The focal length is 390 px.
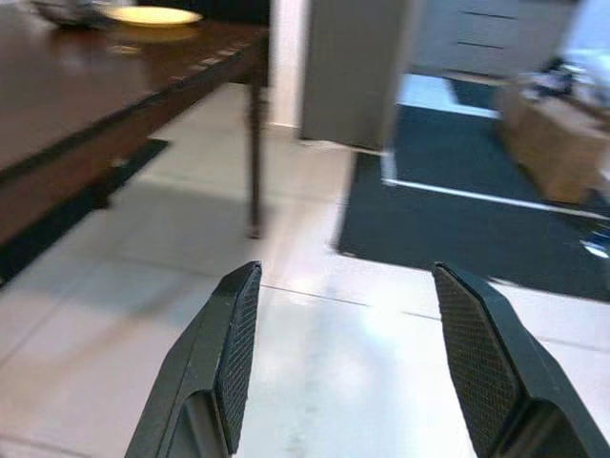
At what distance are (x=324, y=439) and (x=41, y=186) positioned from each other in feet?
2.409

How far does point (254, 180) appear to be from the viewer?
123.9cm

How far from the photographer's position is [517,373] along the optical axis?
0.227 ft

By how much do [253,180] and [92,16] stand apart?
58.5 cm

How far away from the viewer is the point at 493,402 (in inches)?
3.02

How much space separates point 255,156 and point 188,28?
0.389 m

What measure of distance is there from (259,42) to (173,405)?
3.257 ft

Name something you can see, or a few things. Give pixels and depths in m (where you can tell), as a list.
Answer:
- greyish dish (62, 10)
- yellow plate (153, 15): 0.950 m

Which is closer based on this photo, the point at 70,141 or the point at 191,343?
the point at 191,343

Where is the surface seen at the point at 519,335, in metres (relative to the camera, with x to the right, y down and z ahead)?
(0.043, 0.022, 0.078)

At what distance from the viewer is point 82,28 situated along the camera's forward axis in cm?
85.4

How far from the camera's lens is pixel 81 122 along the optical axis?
1.419 feet

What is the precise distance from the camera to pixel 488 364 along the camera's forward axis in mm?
78

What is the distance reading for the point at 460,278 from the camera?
0.318ft

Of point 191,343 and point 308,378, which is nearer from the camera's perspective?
point 191,343

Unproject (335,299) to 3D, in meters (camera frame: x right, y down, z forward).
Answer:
(0.089, 0.218, 1.166)

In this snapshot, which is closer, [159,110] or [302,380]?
[159,110]

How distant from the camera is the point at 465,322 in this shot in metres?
0.089
